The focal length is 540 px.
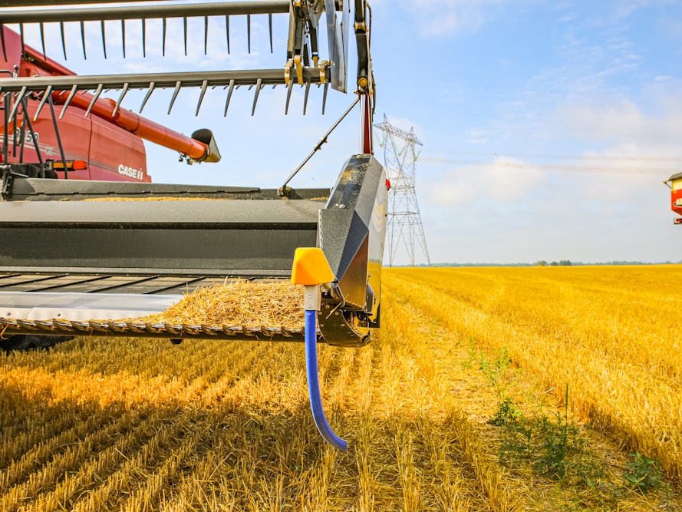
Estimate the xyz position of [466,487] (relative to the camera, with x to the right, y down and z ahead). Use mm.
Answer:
(542, 1001, 2345)

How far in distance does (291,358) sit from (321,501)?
267cm

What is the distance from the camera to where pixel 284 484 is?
2.33 m

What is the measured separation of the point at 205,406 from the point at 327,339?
6.09ft

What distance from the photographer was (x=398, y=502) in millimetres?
2194

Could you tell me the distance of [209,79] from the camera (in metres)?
2.79

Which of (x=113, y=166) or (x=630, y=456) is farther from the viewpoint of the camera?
(x=113, y=166)

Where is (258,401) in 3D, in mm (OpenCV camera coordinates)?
(-533, 947, 3510)

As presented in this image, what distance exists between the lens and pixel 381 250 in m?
2.35

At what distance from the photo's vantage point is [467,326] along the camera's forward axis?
21.6 feet

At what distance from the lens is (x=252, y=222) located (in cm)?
295

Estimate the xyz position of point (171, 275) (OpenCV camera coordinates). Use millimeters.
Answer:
(-909, 107, 2896)

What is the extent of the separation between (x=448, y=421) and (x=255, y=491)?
52.8 inches

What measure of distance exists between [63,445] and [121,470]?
1.69 feet

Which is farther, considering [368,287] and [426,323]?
[426,323]

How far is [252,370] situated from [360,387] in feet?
3.11

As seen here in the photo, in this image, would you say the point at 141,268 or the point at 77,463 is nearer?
the point at 77,463

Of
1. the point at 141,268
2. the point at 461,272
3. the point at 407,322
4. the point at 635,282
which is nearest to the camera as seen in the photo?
the point at 141,268

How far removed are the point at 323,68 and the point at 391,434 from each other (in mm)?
1967

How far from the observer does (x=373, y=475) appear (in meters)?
2.39

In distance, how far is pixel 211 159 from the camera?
23.9 ft

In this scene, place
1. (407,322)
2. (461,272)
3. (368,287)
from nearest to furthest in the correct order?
(368,287), (407,322), (461,272)

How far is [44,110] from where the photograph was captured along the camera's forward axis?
4947 millimetres
